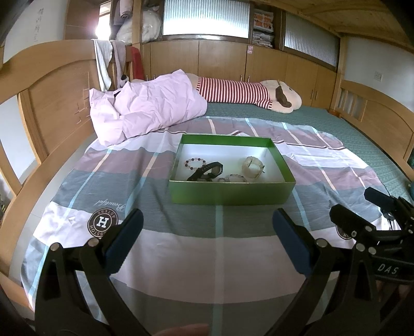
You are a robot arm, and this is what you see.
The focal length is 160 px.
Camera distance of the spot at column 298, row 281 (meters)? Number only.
0.194
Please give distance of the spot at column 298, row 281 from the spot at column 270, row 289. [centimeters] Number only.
5.8
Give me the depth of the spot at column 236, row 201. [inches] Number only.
13.3
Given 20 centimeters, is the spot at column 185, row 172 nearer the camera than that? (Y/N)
N
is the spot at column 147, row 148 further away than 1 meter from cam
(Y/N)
N
